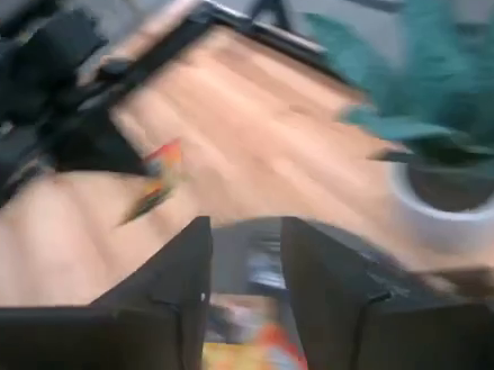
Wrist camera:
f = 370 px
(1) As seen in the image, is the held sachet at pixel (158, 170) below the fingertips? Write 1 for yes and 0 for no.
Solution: 0.
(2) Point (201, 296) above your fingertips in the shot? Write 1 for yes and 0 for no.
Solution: 0.
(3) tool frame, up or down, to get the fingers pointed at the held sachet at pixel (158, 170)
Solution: The gripper should go down.
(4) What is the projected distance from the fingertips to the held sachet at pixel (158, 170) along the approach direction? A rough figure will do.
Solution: Still 20 centimeters.
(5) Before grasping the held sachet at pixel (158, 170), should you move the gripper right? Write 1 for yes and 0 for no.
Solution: 0
